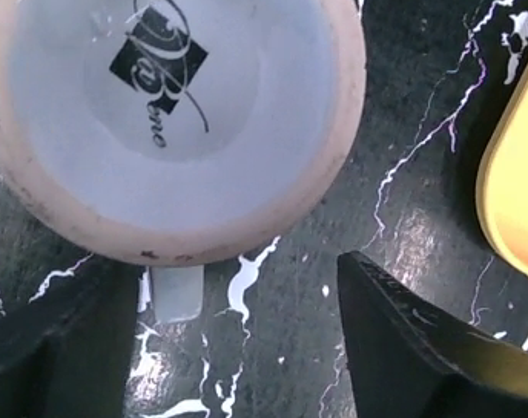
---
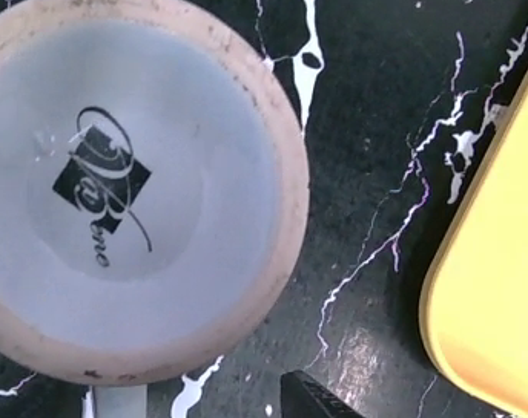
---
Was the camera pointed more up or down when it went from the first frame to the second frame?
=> up
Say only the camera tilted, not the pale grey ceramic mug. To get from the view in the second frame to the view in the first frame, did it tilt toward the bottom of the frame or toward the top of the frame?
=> toward the bottom of the frame
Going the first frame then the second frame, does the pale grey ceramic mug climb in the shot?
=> no
